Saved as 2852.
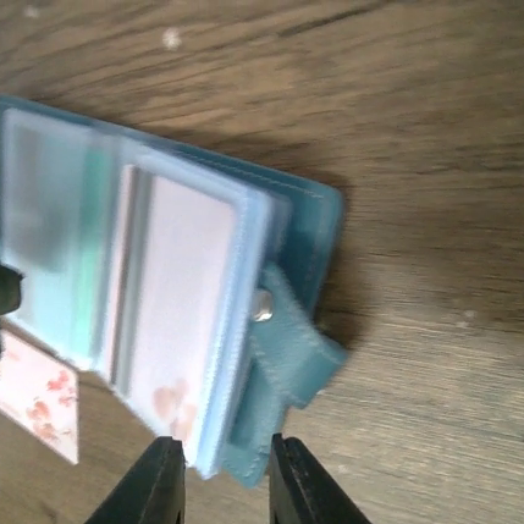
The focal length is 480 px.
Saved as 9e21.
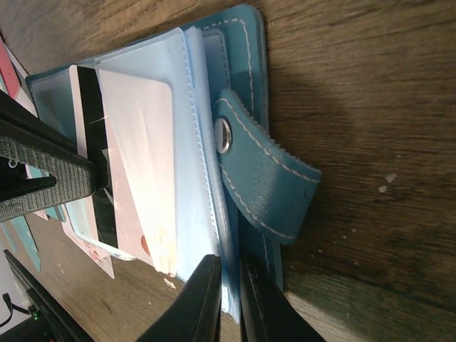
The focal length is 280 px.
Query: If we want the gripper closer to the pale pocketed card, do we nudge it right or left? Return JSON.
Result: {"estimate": "left"}
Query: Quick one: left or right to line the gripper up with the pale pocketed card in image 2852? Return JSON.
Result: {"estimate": "left"}
